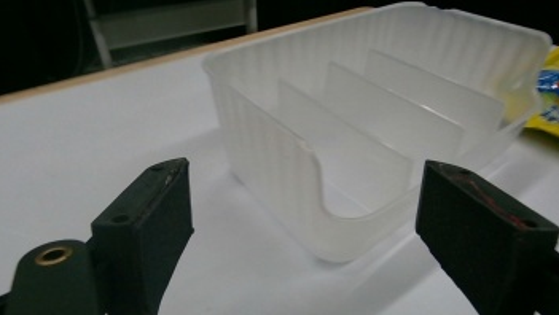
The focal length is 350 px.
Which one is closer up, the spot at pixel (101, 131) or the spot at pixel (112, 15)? the spot at pixel (101, 131)
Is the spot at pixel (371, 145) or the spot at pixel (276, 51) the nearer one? the spot at pixel (371, 145)
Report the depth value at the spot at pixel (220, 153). 11.5 in
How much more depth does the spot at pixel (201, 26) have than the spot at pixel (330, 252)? 59.5 in
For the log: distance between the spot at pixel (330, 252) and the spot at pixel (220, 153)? 5.4 in
